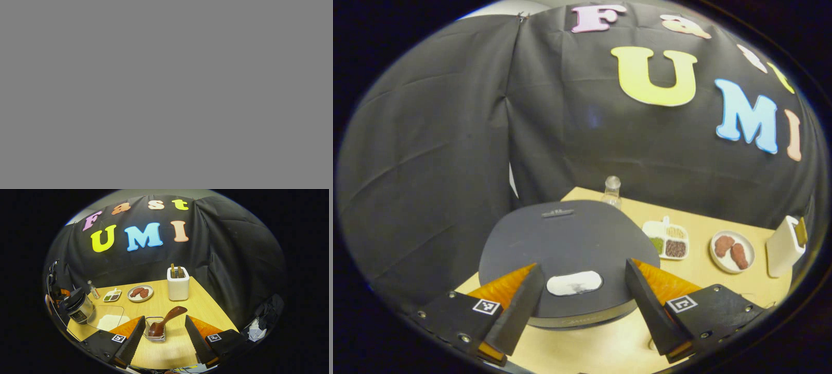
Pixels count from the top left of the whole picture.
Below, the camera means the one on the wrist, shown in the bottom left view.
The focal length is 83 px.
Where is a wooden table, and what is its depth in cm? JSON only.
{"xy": [205, 309], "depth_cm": 39.4}
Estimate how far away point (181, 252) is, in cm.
83.7
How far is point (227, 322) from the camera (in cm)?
27.3
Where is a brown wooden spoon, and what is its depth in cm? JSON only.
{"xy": [166, 318], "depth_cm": 22.2}
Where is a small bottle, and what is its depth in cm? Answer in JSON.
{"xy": [94, 288], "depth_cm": 52.1}
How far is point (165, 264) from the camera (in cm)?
86.5
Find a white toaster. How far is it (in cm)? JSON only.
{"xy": [178, 285], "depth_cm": 44.1}
